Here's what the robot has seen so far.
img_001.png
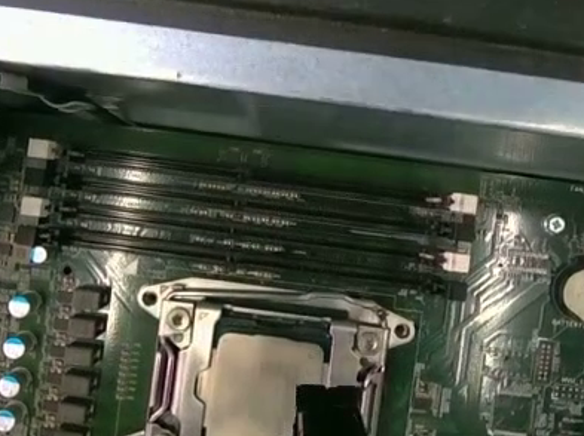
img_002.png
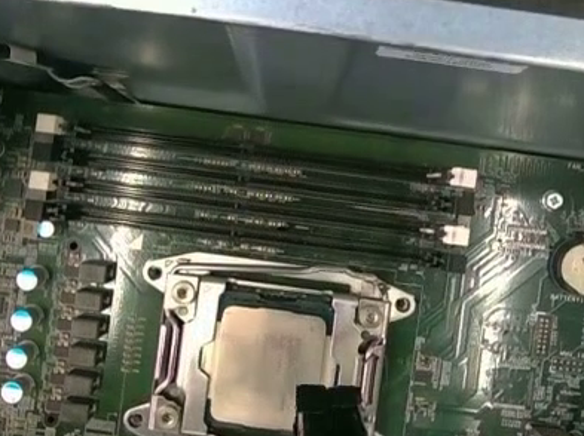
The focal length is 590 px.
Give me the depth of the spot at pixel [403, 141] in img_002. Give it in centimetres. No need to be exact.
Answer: 22
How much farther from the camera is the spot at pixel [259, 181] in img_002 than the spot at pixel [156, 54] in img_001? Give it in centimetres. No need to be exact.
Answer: 15
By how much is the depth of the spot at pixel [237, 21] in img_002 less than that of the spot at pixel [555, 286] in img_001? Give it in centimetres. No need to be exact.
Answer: 15
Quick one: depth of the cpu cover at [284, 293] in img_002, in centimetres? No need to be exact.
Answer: 22
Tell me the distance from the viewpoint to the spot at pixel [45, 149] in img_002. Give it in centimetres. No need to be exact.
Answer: 20
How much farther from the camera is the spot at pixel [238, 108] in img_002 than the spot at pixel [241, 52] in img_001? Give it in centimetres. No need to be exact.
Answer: 14
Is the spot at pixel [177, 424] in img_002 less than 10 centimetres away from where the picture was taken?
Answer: no
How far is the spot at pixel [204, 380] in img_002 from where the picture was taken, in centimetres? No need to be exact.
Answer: 22
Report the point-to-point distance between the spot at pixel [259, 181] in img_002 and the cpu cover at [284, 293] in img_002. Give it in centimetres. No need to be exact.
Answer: 4
